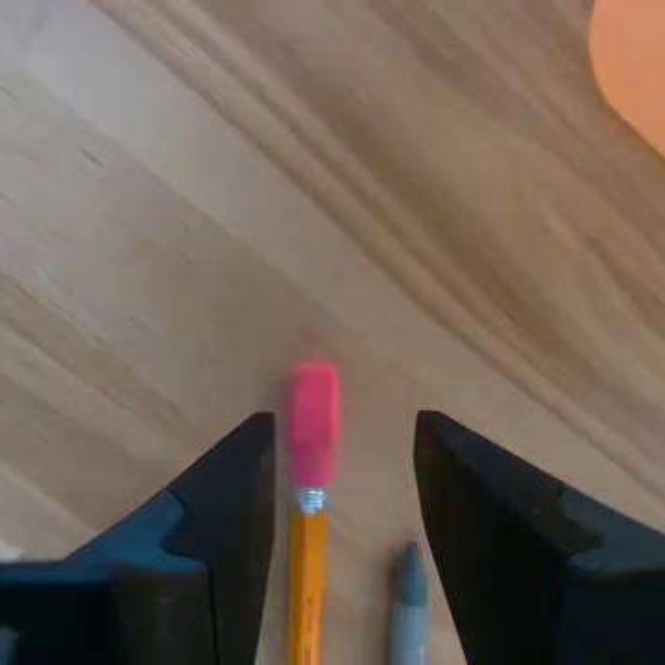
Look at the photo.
Distance from the claw tips to the pencil at pixel (309,484) is estimated at 1.1 inches.
